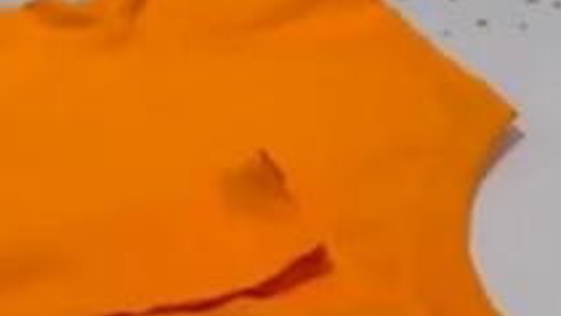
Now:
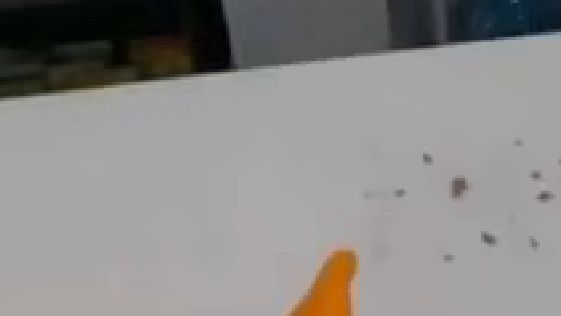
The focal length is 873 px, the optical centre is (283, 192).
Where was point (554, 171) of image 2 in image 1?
out of view
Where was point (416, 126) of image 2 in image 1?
out of view
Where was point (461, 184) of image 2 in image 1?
out of view
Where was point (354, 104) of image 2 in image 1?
out of view
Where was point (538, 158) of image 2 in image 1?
out of view
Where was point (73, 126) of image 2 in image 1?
out of view
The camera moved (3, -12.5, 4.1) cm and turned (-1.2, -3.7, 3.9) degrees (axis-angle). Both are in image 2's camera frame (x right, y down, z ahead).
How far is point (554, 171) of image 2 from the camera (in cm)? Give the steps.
Same point in image 1: out of view, so can't triangulate
Depth ~ 42.9 cm
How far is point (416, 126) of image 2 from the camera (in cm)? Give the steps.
Same point in image 1: out of view, so can't triangulate
Depth ~ 48.5 cm
